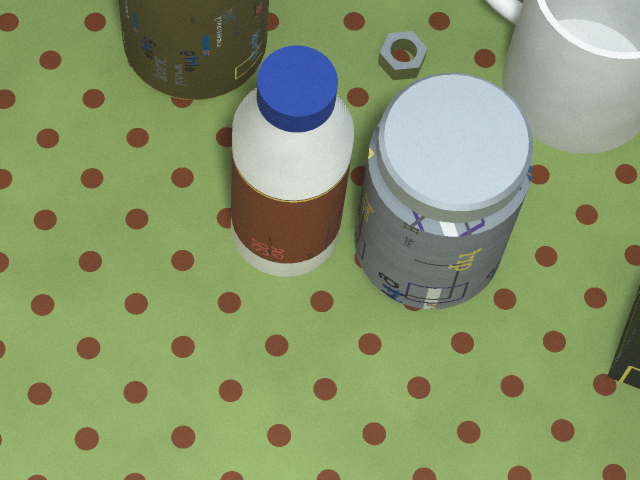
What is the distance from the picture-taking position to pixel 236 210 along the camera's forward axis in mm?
721

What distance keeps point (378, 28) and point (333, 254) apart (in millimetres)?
117

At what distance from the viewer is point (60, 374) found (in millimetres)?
729

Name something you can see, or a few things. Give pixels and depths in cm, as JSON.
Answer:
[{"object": "jar", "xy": [442, 189], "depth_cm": 65.7}]

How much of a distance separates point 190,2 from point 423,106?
10.8cm

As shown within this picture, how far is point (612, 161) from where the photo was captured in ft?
2.569

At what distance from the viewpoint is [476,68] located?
79.9cm

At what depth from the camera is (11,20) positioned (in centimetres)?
79.6

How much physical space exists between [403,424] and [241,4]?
189mm

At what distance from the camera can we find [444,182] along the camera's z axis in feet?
2.160

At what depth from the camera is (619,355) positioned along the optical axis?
0.720 meters

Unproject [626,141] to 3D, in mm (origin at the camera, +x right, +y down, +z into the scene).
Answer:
(140, -45, 786)

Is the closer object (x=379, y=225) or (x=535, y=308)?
(x=379, y=225)

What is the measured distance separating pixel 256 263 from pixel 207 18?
0.109 metres

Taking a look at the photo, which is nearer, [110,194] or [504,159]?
[504,159]

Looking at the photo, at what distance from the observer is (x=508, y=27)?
808 millimetres

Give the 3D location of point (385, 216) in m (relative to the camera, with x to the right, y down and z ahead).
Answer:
(0.026, -0.009, 0.683)
